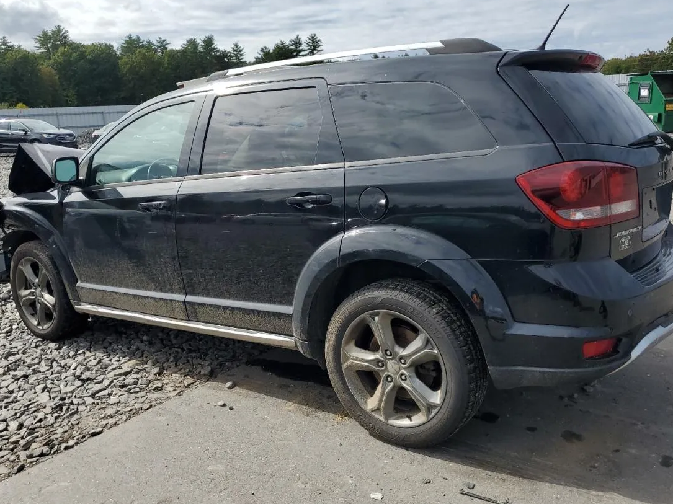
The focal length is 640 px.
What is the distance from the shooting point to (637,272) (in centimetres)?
297

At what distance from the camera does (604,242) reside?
279 centimetres

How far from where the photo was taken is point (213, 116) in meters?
3.86

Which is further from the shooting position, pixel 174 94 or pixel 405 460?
pixel 174 94

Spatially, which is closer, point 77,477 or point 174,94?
point 77,477

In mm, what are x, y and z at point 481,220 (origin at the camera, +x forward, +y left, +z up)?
(2840, -635, 140)

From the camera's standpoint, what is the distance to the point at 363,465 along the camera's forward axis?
3.10 metres

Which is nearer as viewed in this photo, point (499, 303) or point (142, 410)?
point (499, 303)

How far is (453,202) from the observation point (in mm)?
2908

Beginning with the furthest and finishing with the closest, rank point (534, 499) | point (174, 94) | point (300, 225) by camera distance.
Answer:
1. point (174, 94)
2. point (300, 225)
3. point (534, 499)

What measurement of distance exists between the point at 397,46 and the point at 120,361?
9.37ft

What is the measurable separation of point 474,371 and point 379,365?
49 cm

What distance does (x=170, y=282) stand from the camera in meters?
4.02

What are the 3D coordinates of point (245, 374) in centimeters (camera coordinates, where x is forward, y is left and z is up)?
(422, 60, -81)

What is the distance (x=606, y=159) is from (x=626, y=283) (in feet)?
1.79

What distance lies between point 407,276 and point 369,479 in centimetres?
97

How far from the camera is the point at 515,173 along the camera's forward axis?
2.78m

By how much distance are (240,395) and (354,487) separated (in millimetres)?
1205

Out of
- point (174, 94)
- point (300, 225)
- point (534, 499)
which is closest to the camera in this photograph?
point (534, 499)

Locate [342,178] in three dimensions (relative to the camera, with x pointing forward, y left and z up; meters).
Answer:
(3.22, -0.03, 0.37)

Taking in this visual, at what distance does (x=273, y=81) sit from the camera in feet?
12.0

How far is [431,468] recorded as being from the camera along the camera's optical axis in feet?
10.1

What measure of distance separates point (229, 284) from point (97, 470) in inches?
47.2
